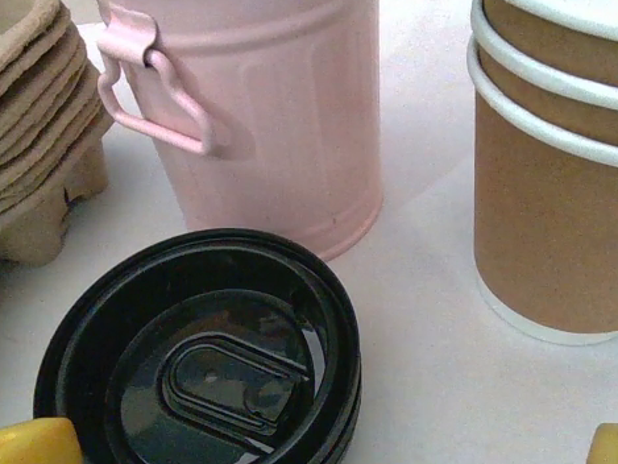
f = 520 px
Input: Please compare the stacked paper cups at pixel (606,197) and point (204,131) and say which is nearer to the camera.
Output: the stacked paper cups at pixel (606,197)
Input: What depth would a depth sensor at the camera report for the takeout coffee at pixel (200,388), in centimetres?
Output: 15.2 centimeters
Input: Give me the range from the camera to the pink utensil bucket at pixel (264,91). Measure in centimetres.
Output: 15.2 centimeters
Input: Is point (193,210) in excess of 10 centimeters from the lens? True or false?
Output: true
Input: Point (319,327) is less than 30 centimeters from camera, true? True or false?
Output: true
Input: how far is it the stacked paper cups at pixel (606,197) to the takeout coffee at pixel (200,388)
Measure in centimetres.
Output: 11.9 centimeters
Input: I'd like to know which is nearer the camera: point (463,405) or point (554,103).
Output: point (554,103)
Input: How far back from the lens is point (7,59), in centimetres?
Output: 17.5 centimeters
